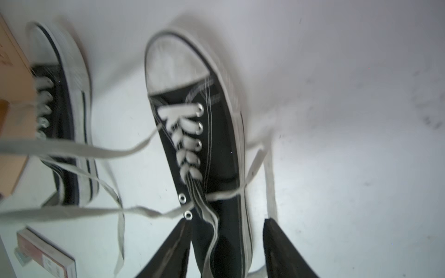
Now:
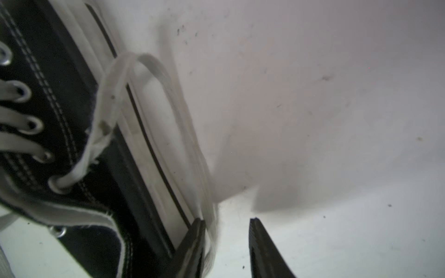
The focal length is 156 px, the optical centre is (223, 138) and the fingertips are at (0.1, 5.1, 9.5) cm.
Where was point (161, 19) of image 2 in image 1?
[271, 126]
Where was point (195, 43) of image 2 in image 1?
[288, 144]
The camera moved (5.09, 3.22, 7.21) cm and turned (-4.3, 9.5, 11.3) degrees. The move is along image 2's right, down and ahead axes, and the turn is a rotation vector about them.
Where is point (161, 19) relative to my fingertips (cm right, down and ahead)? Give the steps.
Same point in image 1: (271, 126)
Lens distortion: small
With the camera's turn undone = (271, 126) rotated by (4.3, -9.5, -11.3) degrees = (240, 108)
Shift in y = 108 - 19 = 89 px
Pixels from centre = 108 - 138 = -30 px
Depth = (focal length × move down - pixels from centre × move ahead) / shift = (156 × 3.22 - (-30) × 7.21) / 89 = (502.32 - (-216.3)) / 89 = 718.62 / 89 = 8.1 cm
Right of the camera ≈ -3.2 cm
Down from the camera ≈ -5.7 cm
Offset = (right, down, depth) - fingertips = (-3.2, -5.7, 8.1) - (0.1, 5.1, 9.5) = (-3.3, -10.8, -1.4) cm
Would the fingertips close on that exact spot? no
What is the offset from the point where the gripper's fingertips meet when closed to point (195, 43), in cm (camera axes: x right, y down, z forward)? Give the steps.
Same point in image 1: (288, 144)
Lens distortion: small, but non-square pixels can throw off triangulation
Depth ≈ 8.5 cm
Right of the camera ≈ -1.6 cm
Down from the camera ≈ -4.8 cm
Offset = (right, down, depth) - fingertips = (-1.6, -4.8, 8.5) - (0.1, 5.1, 9.5) = (-1.7, -9.9, -1.0) cm
Would the fingertips close on that exact spot? no
